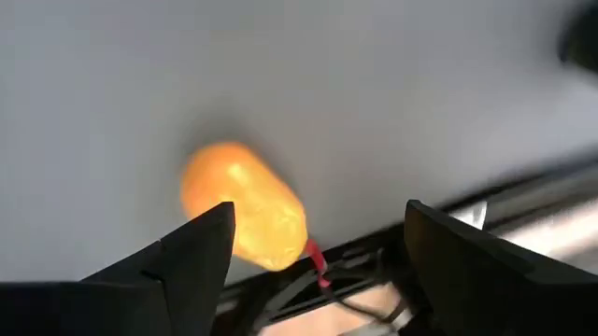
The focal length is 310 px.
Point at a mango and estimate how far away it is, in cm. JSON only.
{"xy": [245, 217], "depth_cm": 18.8}
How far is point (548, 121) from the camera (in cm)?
27.3
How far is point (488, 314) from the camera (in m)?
0.07
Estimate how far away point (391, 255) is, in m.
0.29
